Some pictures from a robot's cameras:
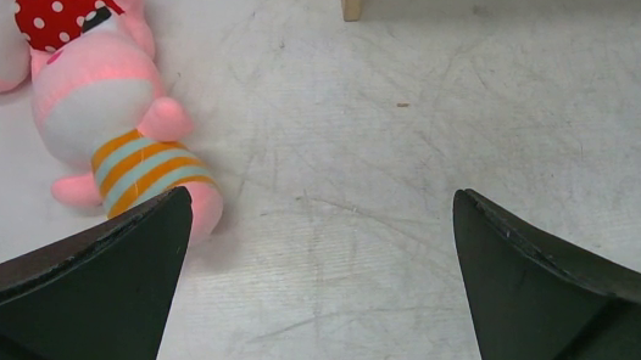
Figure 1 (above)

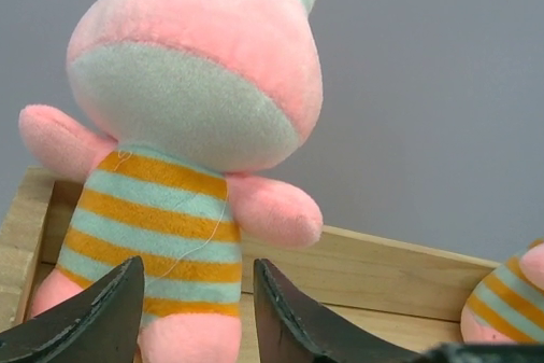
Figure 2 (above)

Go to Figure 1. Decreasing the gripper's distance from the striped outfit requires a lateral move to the left.
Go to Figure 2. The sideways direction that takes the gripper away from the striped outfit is right.
